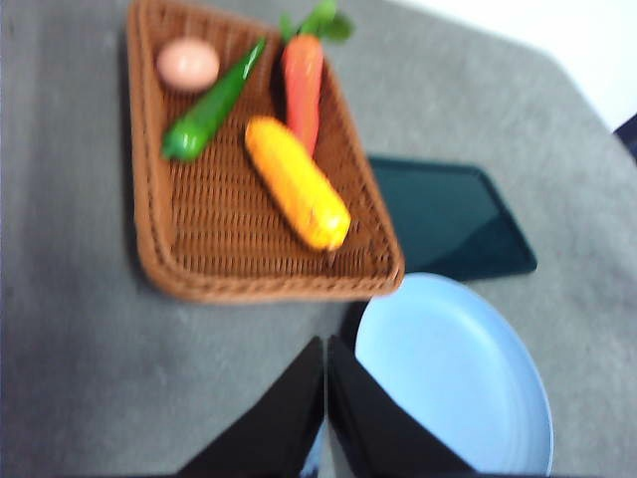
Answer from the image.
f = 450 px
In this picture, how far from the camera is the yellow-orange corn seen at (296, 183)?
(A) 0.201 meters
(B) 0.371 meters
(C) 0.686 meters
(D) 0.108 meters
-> (B)
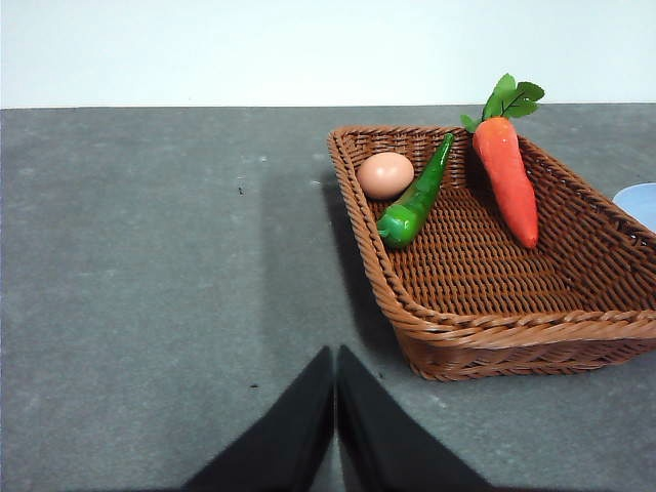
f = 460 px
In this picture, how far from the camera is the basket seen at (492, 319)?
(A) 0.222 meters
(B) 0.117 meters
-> (A)
